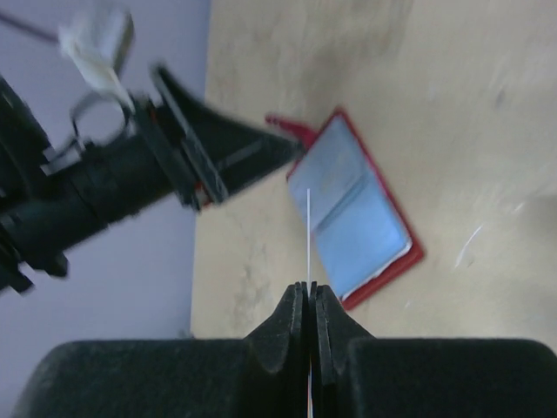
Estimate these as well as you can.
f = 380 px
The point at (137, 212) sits 30.0 cm from the camera.
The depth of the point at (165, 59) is 60.8 cm.
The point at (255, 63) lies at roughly 48.4 cm from the camera.
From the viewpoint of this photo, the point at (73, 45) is 27.5 cm away.
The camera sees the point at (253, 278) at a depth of 48.2 cm.
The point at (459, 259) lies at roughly 24.9 cm from the camera.
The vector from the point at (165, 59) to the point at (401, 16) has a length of 42.2 cm.
